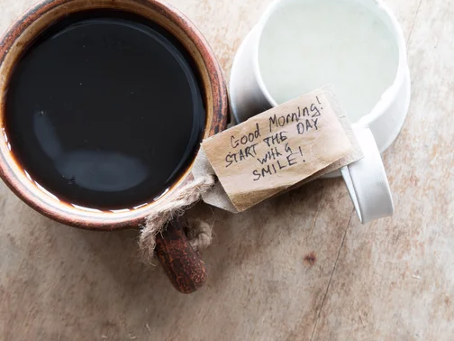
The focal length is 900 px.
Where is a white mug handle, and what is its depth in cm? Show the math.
Location: (368, 179)
Opposite edges: (360, 125), (374, 219)
Size in the image = √((374 − 360)² + (219 − 125)²) = 95 px
Physical size ≈ 3.7 cm
Distance = focal length × physical size ÷ size in the image = 900 × 3.7 ÷ 95 = 35.1 cm
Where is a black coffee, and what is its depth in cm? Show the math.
Location: (104, 110)
Opposite edges: (11, 146), (196, 74)
Size in the image = √((196 − 11)² + (146 − 74)²) = 199 px
Physical size ≈ 8.5 cm
Distance = focal length × physical size ÷ size in the image = 900 × 8.5 ÷ 199 = 38.4 cm
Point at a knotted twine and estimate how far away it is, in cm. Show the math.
Location: (174, 212)
Opposite edges: (141, 253), (214, 181)
Size in the image = √((214 − 141)² + (253 − 181)²) = 103 px
Physical size ≈ 4.1 cm
Distance = focal length × physical size ÷ size in the image = 900 × 4.1 ÷ 103 = 35.8 cm
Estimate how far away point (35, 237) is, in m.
0.438
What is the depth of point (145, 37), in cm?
38.5
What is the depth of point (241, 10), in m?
0.443
